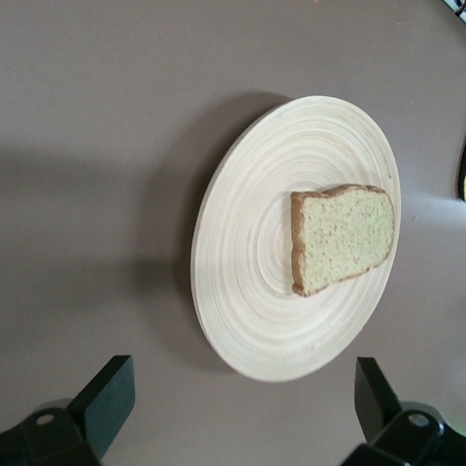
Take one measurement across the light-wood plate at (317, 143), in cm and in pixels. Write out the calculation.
True size ≈ 29.8 cm
Edge pixels: (260, 380), (331, 97)
Apparent size = √((331 - 260)² + (380 - 97)²) = 292 px
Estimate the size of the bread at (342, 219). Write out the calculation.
True size ≈ 11.3 cm
Edge pixels: (342, 185), (344, 280)
Apparent size = √((344 - 342)² + (280 - 185)²) = 95 px
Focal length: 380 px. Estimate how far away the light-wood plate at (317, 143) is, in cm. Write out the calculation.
Distance = focal length × true size / apparent size = 380 × 29.8 / 292 = 38.8 cm
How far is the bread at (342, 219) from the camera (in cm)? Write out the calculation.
Distance = focal length × true size / apparent size = 380 × 11.3 / 95 = 45.2 cm
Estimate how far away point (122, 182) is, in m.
0.296
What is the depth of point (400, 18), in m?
0.485
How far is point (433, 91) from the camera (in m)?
0.569
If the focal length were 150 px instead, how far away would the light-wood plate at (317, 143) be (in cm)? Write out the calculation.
Distance = focal length × true size / apparent size = 150 × 29.8 / 292 = 15.3 cm
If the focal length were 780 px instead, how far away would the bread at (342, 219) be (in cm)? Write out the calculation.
Distance = focal length × true size / apparent size = 780 × 11.3 / 95 = 92.8 cm
